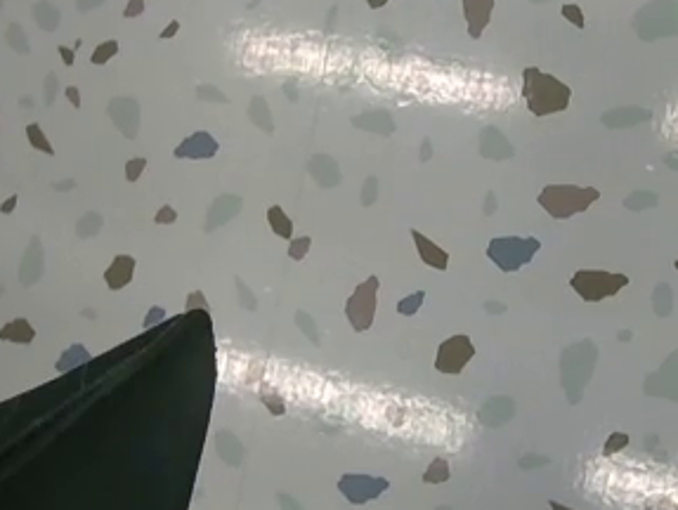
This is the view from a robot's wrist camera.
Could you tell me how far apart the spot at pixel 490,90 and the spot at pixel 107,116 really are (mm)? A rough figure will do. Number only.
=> 163
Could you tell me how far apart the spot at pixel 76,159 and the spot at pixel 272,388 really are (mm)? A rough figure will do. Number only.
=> 129
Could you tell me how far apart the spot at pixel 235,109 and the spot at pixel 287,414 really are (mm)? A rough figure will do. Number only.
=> 118
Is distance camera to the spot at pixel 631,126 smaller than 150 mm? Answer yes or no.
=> No.
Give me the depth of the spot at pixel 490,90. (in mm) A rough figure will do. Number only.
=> 324
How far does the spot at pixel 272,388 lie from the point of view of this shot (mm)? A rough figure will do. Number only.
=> 360
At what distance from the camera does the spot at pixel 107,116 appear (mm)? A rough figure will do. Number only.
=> 396
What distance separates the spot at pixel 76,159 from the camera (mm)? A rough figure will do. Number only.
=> 402
